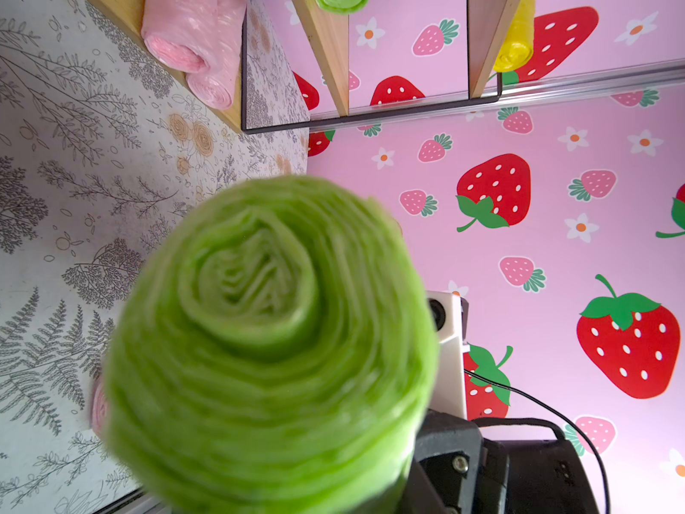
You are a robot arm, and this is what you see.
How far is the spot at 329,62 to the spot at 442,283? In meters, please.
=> 0.50 m
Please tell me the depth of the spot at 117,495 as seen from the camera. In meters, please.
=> 0.24 m
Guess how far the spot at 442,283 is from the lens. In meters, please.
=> 0.66 m
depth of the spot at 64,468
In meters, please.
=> 0.20 m
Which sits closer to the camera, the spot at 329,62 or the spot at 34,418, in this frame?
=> the spot at 34,418
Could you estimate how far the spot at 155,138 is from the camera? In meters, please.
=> 0.30 m
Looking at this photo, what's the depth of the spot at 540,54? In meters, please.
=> 0.65 m
